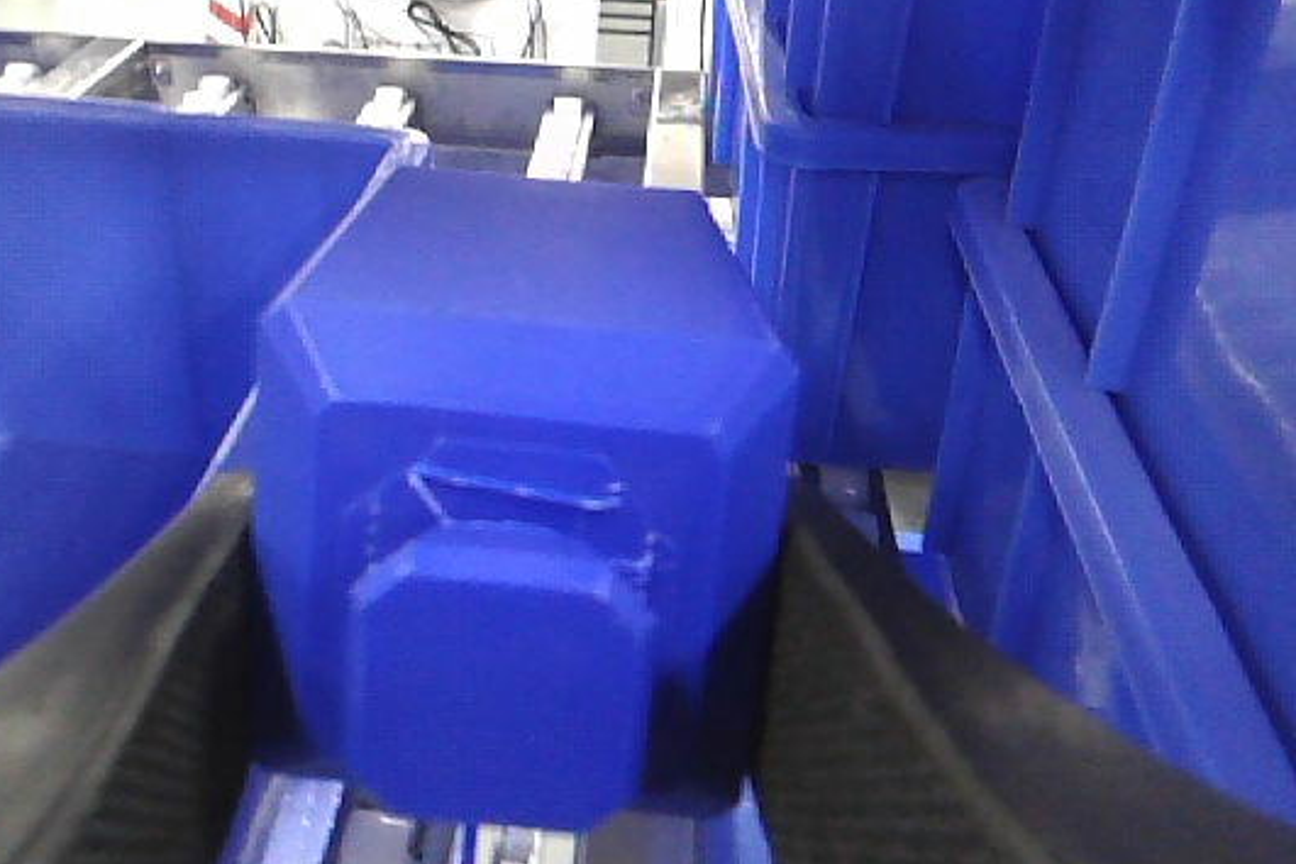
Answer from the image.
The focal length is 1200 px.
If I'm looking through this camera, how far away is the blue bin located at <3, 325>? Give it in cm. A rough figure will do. approximately 54 centimetres
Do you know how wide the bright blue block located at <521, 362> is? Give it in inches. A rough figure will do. approximately 2 inches
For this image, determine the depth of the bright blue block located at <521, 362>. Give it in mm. approximately 96 millimetres
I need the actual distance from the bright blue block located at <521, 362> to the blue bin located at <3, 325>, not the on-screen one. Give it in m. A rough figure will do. approximately 0.50 metres
